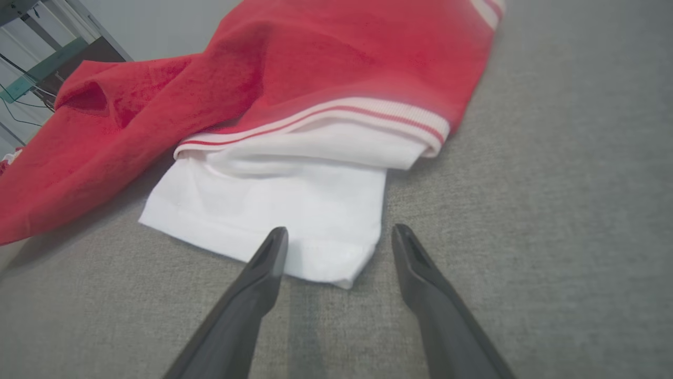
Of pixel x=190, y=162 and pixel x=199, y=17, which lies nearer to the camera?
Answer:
pixel x=190, y=162
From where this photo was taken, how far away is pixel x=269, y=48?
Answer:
13.8 centimetres
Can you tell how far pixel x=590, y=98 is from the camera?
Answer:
10.1 centimetres
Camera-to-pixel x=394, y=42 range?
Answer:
13.3 centimetres
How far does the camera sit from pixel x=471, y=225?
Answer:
9.1 centimetres
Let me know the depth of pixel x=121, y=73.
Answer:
19.1 centimetres
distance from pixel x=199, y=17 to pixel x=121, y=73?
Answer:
54.6 centimetres
